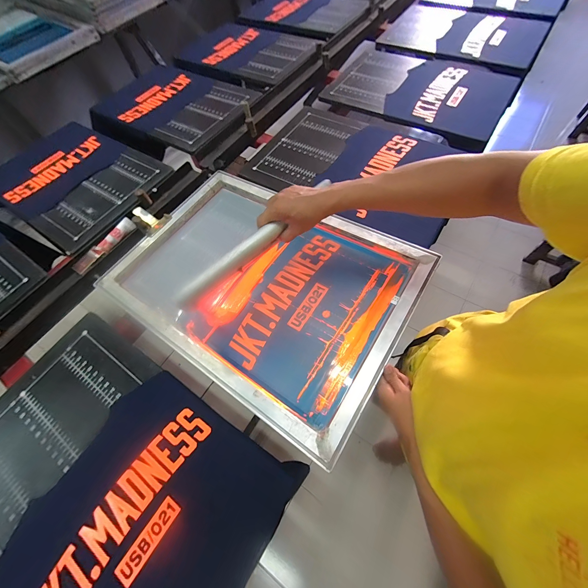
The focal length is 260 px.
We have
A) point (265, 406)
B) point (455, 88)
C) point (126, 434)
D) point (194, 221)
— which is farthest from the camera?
point (455, 88)

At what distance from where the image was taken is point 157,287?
0.63m

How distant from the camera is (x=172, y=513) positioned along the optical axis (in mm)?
441

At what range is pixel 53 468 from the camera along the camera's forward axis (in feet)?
1.59

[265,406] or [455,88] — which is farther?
[455,88]

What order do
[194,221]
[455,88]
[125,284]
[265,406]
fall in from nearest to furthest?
[265,406] → [125,284] → [194,221] → [455,88]

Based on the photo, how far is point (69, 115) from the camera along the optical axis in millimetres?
1688

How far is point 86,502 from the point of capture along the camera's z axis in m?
0.46

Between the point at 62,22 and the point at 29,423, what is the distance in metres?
1.80

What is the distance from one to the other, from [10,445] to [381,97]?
4.418 ft

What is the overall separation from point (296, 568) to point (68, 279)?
1.27m

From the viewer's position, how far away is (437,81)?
955 millimetres

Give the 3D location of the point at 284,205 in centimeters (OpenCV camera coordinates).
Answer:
(-1.5, -14.3, 42.6)

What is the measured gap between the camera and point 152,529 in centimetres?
43.4

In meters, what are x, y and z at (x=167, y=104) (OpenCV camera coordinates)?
(-0.485, -0.727, 1.013)

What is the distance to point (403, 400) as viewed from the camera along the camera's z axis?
0.43m

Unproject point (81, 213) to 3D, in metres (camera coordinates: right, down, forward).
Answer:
(-0.625, -0.237, 0.776)

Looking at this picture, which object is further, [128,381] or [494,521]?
[128,381]

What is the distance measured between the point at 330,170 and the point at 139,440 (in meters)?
0.80

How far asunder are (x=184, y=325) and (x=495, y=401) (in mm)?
541

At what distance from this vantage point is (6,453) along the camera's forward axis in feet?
1.63

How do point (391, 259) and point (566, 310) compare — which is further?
point (391, 259)

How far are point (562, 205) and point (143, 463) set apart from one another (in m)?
0.70
